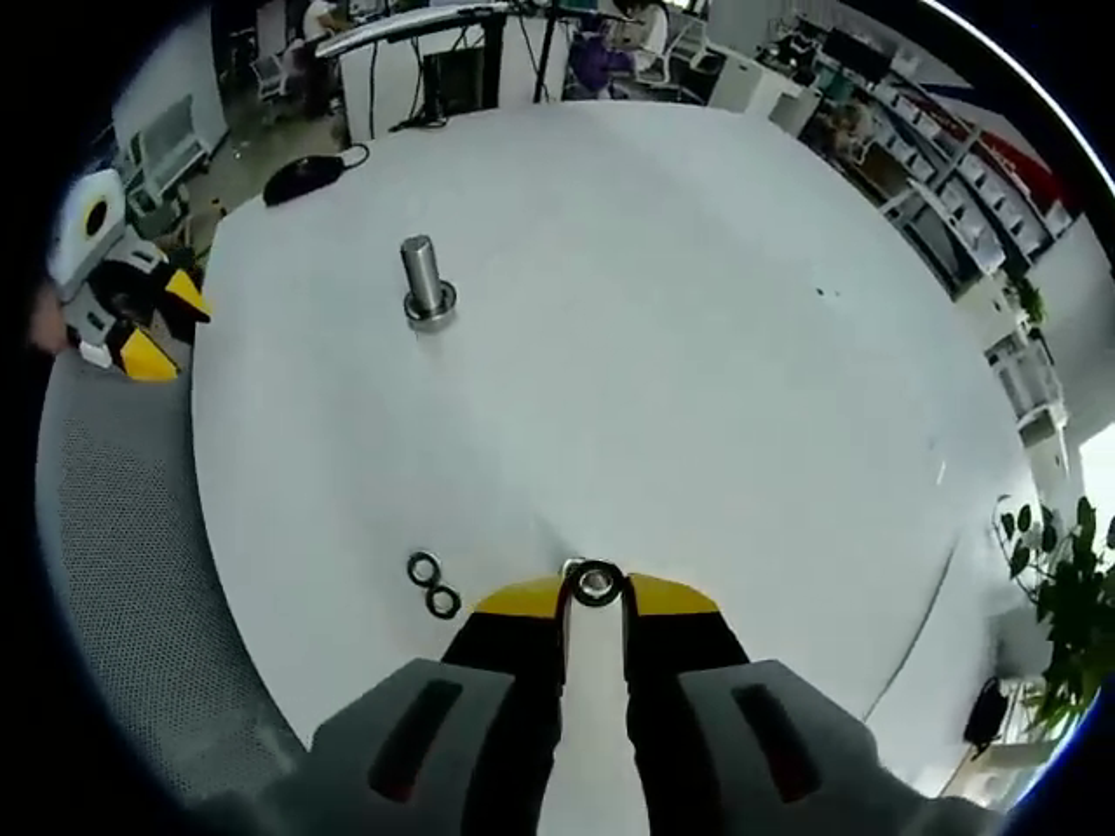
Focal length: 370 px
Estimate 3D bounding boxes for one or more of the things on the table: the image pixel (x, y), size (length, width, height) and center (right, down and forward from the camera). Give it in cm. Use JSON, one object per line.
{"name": "silver metal bolt", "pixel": [429, 303], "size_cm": [3.4, 2.5, 6.8], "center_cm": [-8.1, -7.8, 20.7]}

